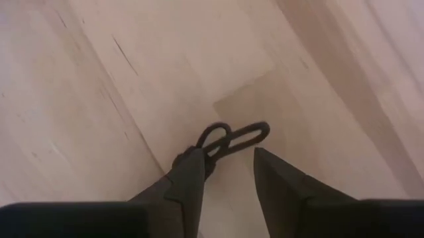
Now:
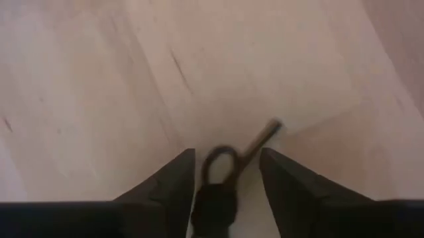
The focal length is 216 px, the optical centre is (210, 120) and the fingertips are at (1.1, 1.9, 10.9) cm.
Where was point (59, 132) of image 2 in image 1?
[20, 116]
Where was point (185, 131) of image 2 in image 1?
[136, 107]
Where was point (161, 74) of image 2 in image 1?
[107, 58]
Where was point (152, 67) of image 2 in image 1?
[99, 53]
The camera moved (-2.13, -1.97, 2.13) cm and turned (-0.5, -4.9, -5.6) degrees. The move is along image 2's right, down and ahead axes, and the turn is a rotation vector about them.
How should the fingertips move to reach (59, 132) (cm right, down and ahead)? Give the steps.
In image 1: (20, 116)
Lens distortion: small
With the camera's turn undone = (20, 116) rotated by (0.5, 4.9, 5.6) degrees = (52, 98)
Parallax in y = 98 - 132 = -34 px
Pixels from centre = 98 - 120 = -22 px
Depth = (focal length * move down - pixels from centre * move ahead) / parallax = (216 * (-1.97) - (-22) * 2.13) / (-34) = (-425.52 - (-46.86)) / (-34) = -378.66 / (-34) = 11.1 cm
Right of the camera = (x - centre x) * depth / focal length = (59 - 210) * 11.1 / 216 = -7.8 cm
Down from the camera = (y - centre y) * depth / focal length = (132 - 120) * 11.1 / 216 = 0.6 cm
From the fingertips = (right, down, depth) - fingertips = (-7.8, 0.6, 11.1) - (1.1, 1.9, 10.9) = (-8.9, -1.3, 0.2) cm
Between the fingers? no
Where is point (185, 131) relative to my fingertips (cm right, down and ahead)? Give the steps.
In image 1: (136, 107)
Lens distortion: small
With the camera's turn undone = (136, 107) rotated by (0.5, 4.9, 5.6) degrees = (158, 99)
Parallax in y = 99 - 131 = -32 px
Pixels from centre = 99 - 120 = -21 px
Depth = (focal length * move down - pixels from centre * move ahead) / parallax = (216 * (-1.97) - (-21) * 2.13) / (-32) = (-425.52 - (-44.73)) / (-32) = -380.79 / (-32) = 11.9 cm
Right of the camera = (x - centre x) * depth / focal length = (185 - 210) * 11.9 / 216 = -1.4 cm
Down from the camera = (y - centre y) * depth / focal length = (131 - 120) * 11.9 / 216 = 0.6 cm
From the fingertips = (right, down, depth) - fingertips = (-1.4, 0.6, 11.9) - (1.1, 1.9, 10.9) = (-2.5, -1.3, 1.0) cm
Between the fingers? maybe
